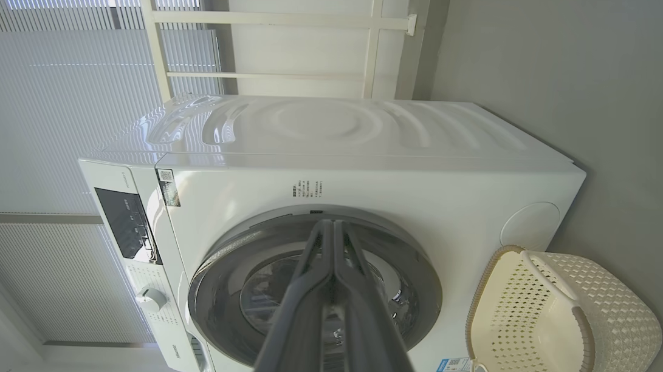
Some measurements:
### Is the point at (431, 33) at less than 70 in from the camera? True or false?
true

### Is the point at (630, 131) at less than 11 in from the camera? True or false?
false

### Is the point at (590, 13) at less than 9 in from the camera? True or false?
false

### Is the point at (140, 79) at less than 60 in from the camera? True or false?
true

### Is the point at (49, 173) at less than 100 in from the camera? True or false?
true

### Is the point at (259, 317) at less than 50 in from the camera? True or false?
true

